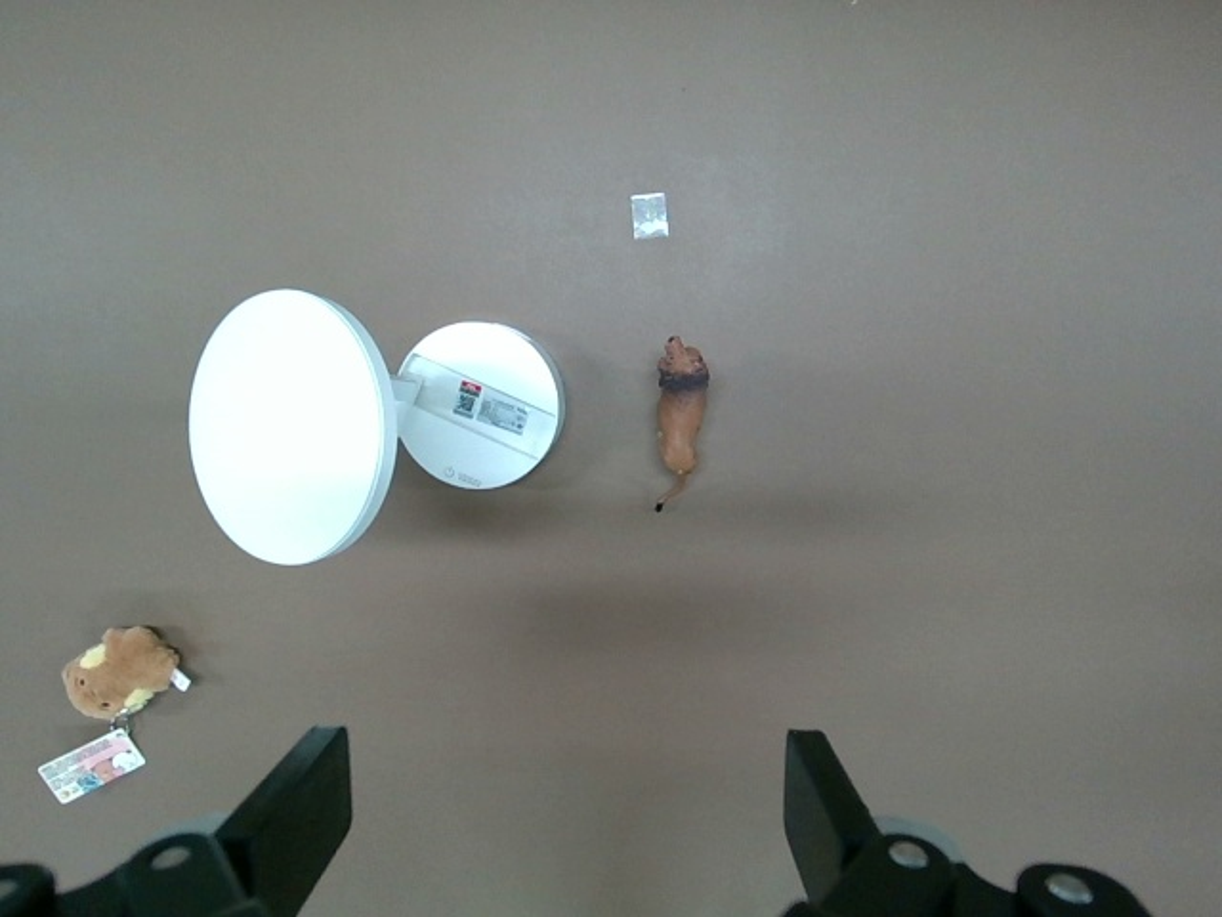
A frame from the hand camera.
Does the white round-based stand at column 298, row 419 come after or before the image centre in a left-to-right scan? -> before
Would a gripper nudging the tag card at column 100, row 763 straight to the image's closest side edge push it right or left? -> left
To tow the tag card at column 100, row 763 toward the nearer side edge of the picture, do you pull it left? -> yes
